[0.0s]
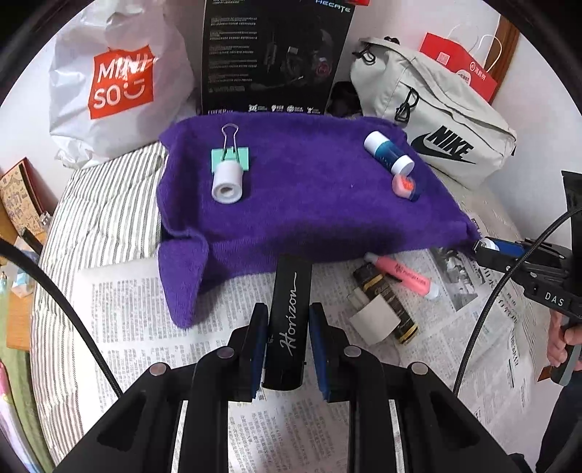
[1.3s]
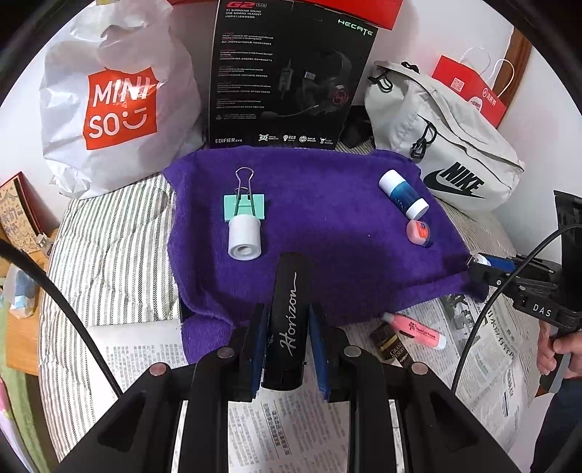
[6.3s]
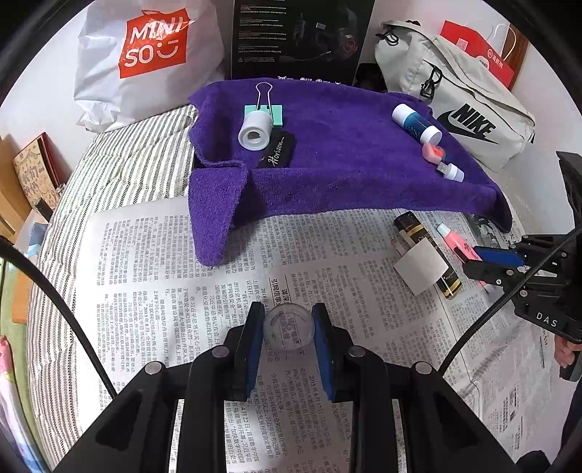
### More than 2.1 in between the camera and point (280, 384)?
Yes

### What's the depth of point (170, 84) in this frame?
That's 7.7 in.

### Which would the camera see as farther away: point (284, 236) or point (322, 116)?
Point (322, 116) is farther.

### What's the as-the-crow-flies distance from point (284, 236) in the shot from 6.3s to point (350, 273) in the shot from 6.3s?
Estimated: 2.0 in.

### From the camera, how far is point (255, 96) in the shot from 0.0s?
Its depth is about 11.2 in.

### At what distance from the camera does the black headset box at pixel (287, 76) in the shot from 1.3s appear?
I'd estimate 8.9 in.

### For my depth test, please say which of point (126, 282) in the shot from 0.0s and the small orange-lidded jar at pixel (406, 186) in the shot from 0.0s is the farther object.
I think the small orange-lidded jar at pixel (406, 186) in the shot from 0.0s.

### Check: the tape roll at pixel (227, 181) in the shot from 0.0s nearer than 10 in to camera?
Yes

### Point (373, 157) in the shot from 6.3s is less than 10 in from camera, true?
Yes

